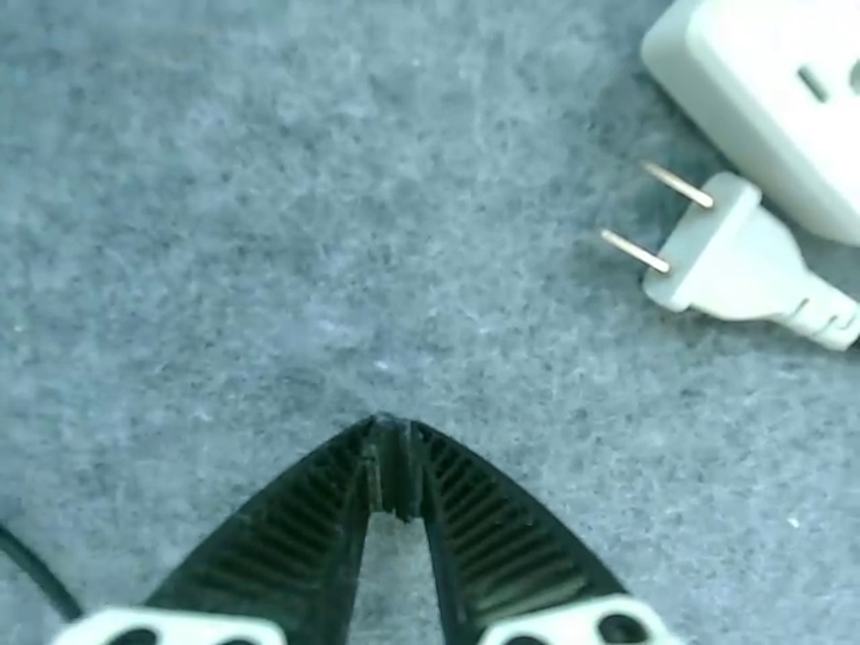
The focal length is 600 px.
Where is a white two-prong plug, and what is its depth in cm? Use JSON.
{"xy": [730, 262], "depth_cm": 10.1}
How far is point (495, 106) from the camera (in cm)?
10.5
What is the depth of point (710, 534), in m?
0.128
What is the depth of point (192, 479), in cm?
12.3
